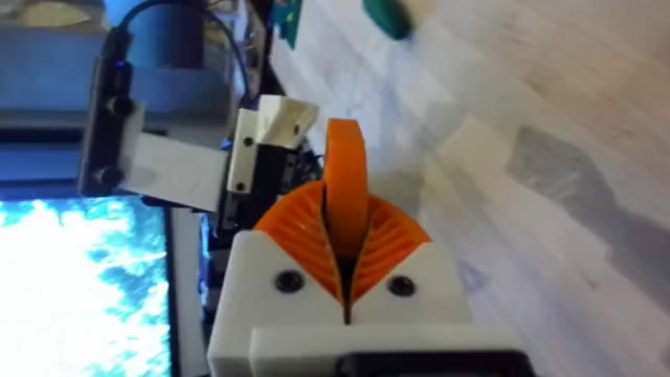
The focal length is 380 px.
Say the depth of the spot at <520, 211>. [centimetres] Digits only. 29.4
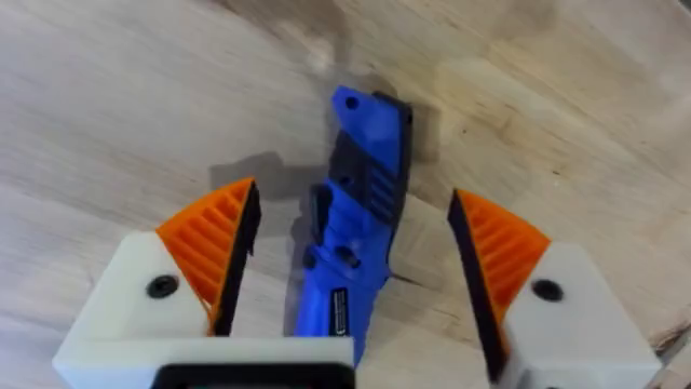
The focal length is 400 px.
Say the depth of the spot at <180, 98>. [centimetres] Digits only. 21.9
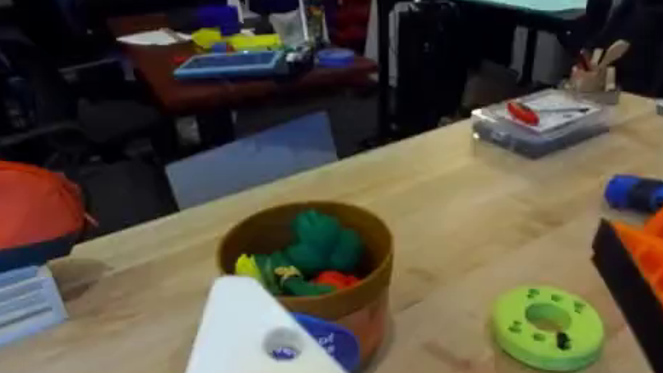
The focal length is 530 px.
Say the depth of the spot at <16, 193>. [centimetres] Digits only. 47.2
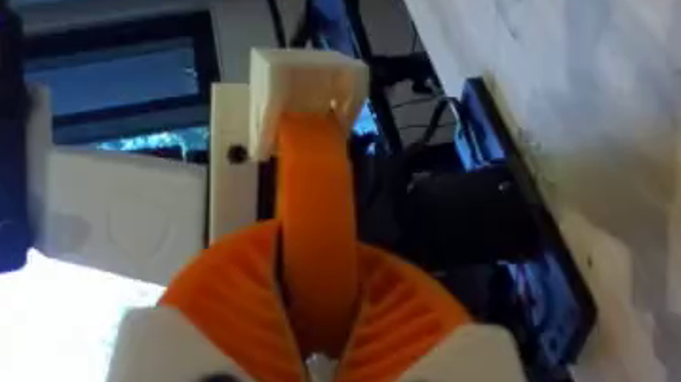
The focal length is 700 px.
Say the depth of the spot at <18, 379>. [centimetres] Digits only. 164.3
